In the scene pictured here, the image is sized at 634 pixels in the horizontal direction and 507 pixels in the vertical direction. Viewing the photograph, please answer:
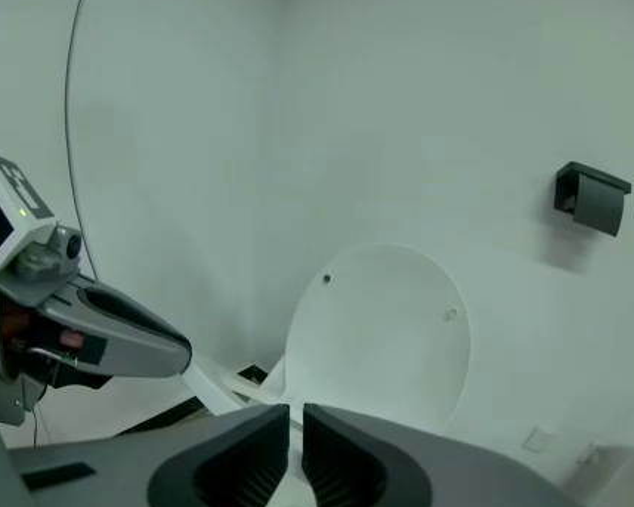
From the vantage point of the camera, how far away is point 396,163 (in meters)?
0.666

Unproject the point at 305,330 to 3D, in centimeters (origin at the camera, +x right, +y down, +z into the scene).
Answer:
(-2.6, 17.3, 48.2)

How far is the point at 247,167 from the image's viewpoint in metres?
0.906

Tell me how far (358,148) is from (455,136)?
29.9 cm

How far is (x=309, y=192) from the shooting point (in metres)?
0.841

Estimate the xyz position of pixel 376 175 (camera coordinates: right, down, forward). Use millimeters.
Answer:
(186, -251, 705)

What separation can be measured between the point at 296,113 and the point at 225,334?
992mm

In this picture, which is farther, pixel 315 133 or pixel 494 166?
pixel 315 133

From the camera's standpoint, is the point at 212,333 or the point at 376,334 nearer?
the point at 376,334

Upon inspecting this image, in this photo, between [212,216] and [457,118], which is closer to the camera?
[457,118]

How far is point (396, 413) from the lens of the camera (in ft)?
1.153

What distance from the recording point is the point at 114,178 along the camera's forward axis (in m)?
0.500

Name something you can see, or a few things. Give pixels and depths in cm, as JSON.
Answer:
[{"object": "lid", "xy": [380, 331], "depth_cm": 40.9}]

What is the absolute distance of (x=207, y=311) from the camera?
2.731ft

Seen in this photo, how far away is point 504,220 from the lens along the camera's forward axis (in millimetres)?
512

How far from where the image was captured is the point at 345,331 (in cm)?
44.4

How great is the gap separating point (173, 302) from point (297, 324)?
1.717ft

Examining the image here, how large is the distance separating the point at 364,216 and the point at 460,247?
0.305 meters
